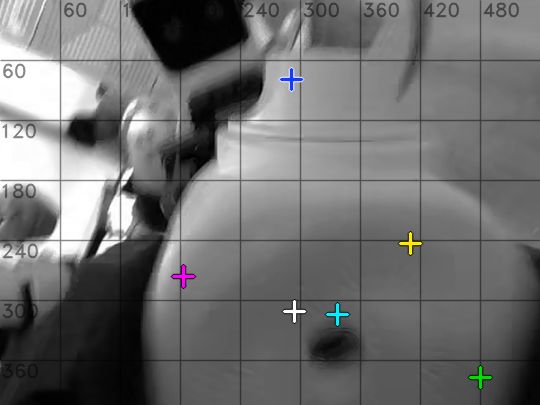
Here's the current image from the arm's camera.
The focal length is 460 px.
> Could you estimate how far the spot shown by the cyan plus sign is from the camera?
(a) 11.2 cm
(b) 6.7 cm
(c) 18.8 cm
b
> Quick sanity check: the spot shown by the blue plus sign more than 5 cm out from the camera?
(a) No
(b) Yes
b
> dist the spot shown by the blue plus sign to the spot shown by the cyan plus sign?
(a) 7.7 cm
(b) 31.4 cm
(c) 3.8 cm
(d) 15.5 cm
c
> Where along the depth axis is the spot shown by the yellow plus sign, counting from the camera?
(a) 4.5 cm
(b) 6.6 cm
b
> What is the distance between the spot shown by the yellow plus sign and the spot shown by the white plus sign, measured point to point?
1.9 cm
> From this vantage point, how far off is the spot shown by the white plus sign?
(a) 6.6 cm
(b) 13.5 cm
a
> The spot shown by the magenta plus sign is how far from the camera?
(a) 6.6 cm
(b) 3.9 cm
a
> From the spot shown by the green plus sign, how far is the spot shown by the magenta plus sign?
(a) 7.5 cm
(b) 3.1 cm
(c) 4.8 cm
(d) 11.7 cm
c
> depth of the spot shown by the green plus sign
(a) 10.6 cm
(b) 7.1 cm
b
